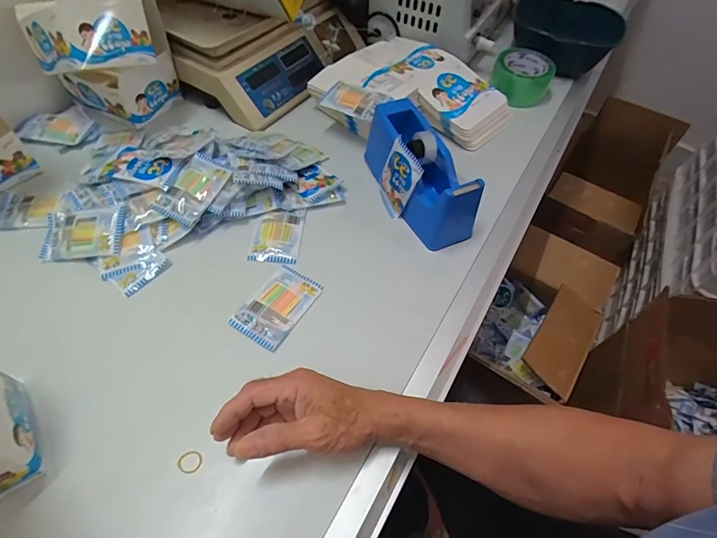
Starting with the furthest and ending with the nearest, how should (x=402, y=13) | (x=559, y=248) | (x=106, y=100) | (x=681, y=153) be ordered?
(x=681, y=153)
(x=559, y=248)
(x=402, y=13)
(x=106, y=100)

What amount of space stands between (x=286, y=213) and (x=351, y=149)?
17.7 centimetres

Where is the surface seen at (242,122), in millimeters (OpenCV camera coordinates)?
(-192, -243, 667)

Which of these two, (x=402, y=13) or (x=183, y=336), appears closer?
(x=183, y=336)

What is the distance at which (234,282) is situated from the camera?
55.2cm

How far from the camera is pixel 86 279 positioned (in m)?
0.495

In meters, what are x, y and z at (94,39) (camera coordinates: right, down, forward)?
(-0.338, -0.294, 0.518)

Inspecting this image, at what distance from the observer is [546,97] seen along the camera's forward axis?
0.779 m

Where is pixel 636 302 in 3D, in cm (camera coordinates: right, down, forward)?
(75.7, 9.0, 109.9)

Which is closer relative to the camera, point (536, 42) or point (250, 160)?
point (250, 160)

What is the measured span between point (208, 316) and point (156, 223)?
0.448ft

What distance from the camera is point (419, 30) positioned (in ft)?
2.513

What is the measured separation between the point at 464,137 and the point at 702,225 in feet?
2.470

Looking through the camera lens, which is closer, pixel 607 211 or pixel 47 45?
pixel 47 45

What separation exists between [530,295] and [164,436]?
0.897 meters

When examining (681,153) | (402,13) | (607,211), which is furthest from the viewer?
(681,153)

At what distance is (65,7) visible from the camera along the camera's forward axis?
19.35 inches

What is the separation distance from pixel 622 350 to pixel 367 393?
32.15 inches

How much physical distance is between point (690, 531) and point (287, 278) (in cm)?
40.6

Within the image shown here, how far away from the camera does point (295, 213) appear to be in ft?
1.825

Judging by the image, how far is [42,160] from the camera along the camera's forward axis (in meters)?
0.606

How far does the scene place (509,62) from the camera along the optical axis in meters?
0.778

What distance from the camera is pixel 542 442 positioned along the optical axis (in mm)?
345
